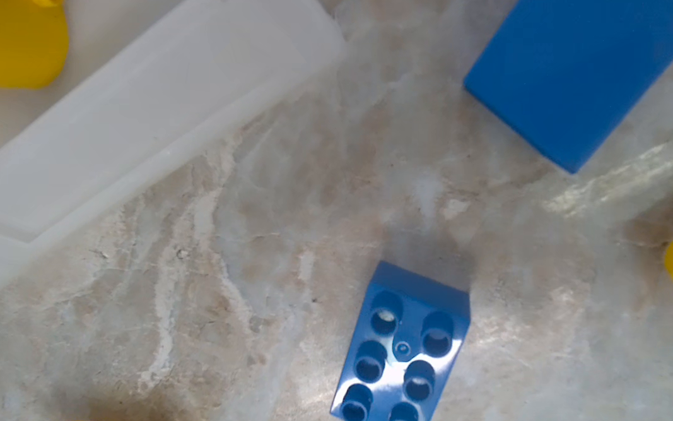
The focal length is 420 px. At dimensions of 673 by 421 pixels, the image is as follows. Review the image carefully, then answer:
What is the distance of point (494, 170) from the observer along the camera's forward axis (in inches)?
4.94

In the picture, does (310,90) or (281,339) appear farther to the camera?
(281,339)

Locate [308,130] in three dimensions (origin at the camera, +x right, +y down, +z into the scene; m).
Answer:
(-0.008, -0.023, 0.140)

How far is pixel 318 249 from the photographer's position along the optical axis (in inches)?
5.83

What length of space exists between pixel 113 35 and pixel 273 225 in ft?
0.237

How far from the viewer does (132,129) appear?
0.112 metres

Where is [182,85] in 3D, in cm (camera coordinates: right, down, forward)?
(-3.4, -2.6, 10.5)

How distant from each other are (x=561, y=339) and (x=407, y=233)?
0.061 metres

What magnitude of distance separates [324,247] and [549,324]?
7.9 centimetres

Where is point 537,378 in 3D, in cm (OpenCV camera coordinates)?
(6.9, 5.4, 13.3)

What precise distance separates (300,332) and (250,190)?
2.01 inches

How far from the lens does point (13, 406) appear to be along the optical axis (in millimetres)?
211

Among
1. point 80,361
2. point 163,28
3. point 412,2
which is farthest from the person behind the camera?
point 80,361

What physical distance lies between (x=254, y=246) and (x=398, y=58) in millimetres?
76

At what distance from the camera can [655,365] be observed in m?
0.121

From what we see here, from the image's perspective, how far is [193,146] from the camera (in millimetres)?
117

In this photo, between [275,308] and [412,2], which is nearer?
[412,2]

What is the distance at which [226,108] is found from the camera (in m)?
0.110

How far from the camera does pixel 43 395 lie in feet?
0.666

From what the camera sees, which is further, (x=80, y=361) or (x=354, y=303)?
(x=80, y=361)

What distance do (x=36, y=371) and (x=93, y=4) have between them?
0.487 feet

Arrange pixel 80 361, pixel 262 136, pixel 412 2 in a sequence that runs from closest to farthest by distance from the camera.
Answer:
pixel 412 2, pixel 262 136, pixel 80 361

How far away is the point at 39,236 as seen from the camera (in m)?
0.134
